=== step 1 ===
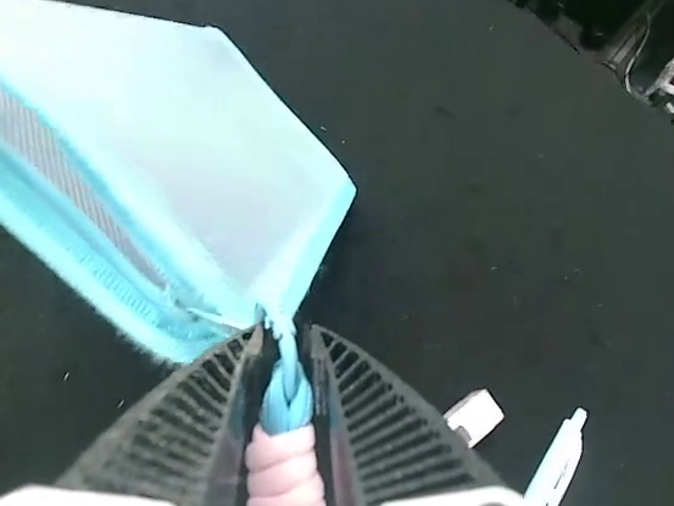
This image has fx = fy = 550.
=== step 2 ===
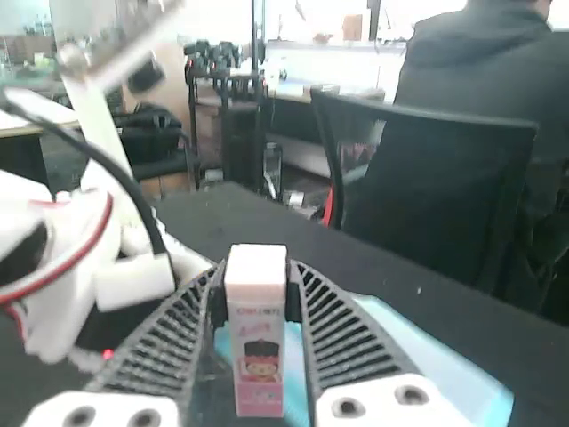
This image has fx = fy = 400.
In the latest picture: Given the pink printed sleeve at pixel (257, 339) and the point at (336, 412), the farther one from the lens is the pink printed sleeve at pixel (257, 339).
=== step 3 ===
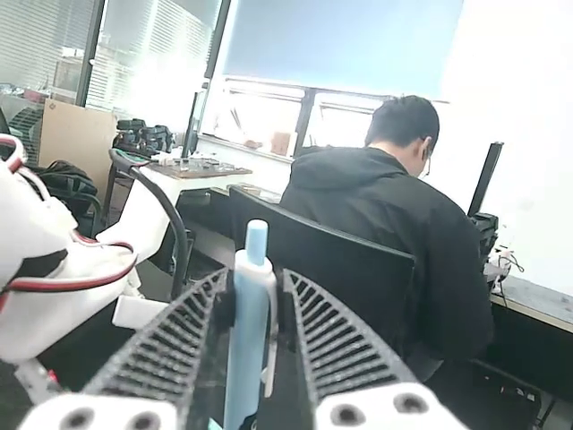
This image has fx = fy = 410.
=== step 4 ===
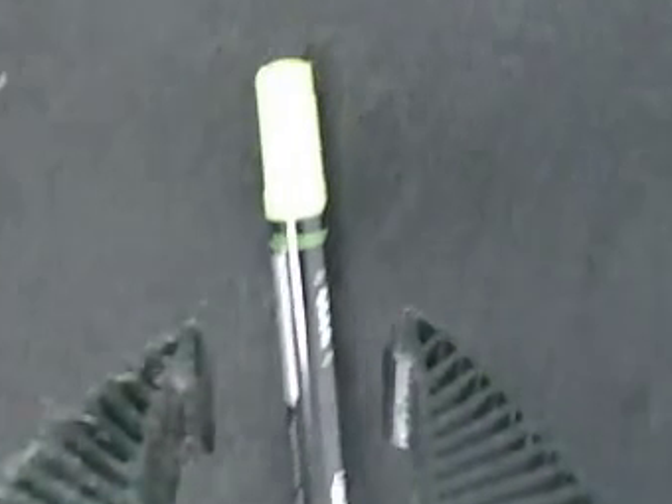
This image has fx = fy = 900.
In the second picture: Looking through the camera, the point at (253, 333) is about 0.127 m away.
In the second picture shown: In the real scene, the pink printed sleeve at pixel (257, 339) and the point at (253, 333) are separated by 0.003 m, point to point.
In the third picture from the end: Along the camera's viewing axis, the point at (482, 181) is 0.643 m out.
